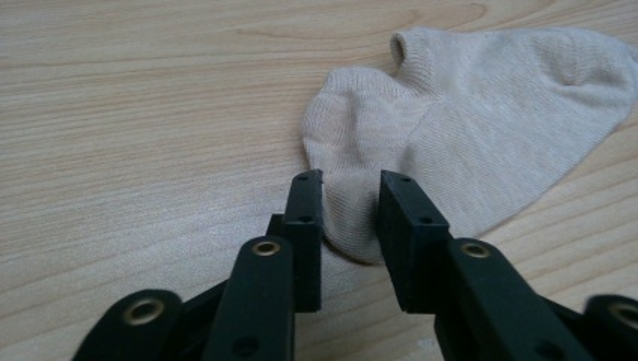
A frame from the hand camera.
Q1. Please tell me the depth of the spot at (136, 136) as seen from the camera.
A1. about 124 millimetres

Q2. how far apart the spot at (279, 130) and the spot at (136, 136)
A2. about 54 millimetres

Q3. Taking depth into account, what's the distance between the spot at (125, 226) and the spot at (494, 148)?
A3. about 142 millimetres

